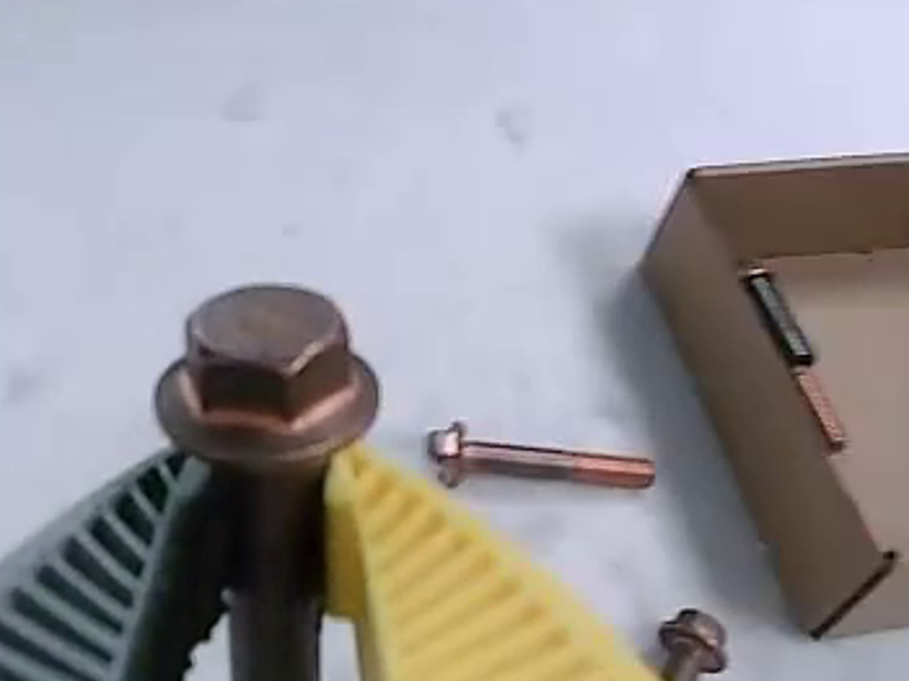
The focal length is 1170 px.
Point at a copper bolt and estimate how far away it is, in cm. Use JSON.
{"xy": [459, 454], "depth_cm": 36.3}
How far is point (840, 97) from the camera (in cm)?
52.4
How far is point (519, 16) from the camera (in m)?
0.537
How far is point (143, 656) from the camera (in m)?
0.091
